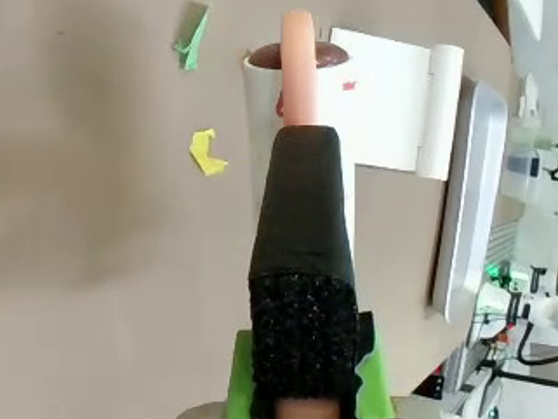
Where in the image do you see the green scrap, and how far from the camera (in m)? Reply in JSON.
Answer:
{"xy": [195, 37], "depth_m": 0.326}

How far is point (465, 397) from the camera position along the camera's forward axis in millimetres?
2251

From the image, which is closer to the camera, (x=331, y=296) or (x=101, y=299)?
(x=331, y=296)

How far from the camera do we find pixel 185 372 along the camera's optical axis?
1.243ft

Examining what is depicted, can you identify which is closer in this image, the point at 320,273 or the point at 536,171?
the point at 320,273

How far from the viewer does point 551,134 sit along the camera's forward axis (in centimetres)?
364.3

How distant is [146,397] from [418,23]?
0.49 m

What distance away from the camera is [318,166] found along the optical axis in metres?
0.15

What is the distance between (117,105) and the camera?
29.1 cm

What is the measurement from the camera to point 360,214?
0.59 metres

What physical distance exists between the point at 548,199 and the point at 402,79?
3.22 meters

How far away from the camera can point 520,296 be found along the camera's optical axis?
2205 millimetres

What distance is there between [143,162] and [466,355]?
2.16m

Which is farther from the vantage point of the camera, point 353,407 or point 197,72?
point 197,72

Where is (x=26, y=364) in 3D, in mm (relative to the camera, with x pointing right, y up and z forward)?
(-114, -72, 267)

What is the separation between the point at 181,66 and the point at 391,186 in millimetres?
377

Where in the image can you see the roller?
(299, 108)

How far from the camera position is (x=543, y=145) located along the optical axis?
7.549ft

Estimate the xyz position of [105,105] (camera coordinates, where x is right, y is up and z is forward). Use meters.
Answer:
(-0.081, 0.048, 0.284)
